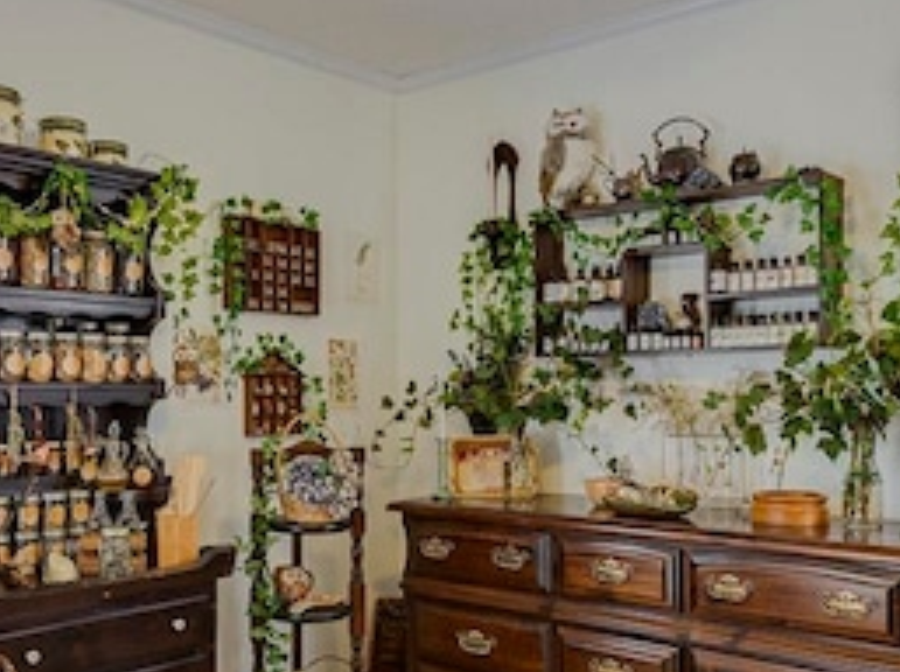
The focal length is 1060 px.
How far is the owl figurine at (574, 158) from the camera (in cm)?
378.1
